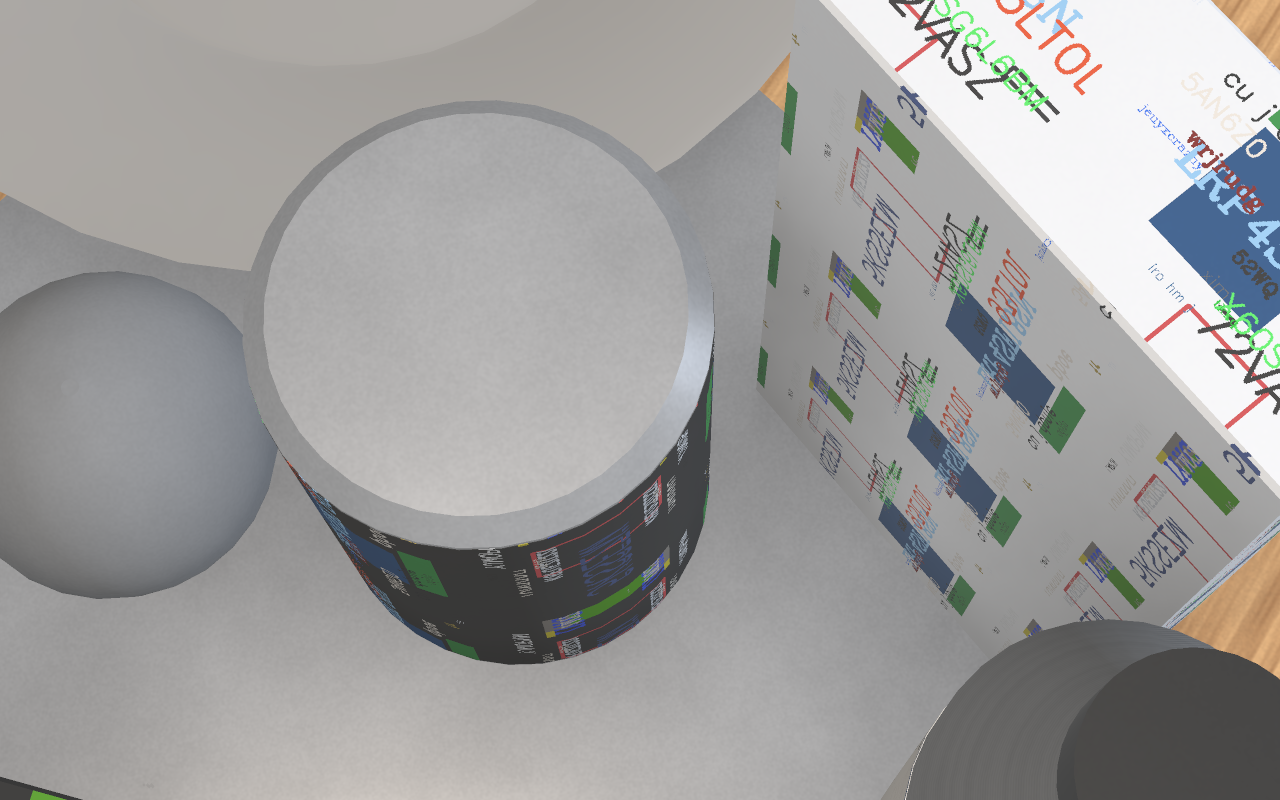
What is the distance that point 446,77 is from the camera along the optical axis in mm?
473

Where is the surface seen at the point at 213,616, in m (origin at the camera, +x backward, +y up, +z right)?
(-0.448, -0.043, -0.085)

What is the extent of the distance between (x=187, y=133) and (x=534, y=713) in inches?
5.49

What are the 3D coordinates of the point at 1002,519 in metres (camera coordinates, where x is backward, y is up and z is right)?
(-0.369, -0.020, 0.059)

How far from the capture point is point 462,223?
1.157 feet

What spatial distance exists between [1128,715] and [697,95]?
0.730 ft

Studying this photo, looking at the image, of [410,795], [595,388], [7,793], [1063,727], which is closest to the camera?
[1063,727]

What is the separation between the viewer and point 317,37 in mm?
479

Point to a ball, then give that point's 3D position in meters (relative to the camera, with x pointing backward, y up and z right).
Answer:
(124, 436), at (-0.397, -0.006, -0.091)

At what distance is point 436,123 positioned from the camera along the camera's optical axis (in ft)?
1.173

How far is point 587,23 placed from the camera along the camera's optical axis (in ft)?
1.555

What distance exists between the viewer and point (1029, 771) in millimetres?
292

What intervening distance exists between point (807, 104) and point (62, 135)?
0.206m

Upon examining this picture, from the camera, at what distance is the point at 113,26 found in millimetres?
478

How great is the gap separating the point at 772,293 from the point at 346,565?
4.34 inches

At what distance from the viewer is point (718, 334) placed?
0.462m

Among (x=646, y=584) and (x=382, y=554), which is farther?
(x=646, y=584)

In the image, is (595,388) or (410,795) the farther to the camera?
(410,795)
